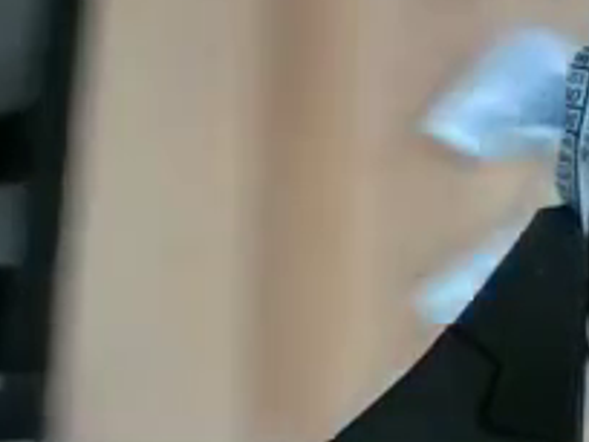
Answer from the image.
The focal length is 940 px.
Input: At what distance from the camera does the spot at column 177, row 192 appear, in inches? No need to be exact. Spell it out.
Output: Thirteen inches
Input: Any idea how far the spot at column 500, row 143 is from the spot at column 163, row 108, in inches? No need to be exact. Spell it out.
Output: Five inches
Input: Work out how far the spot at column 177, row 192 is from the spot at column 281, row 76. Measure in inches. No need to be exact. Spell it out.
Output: Two inches
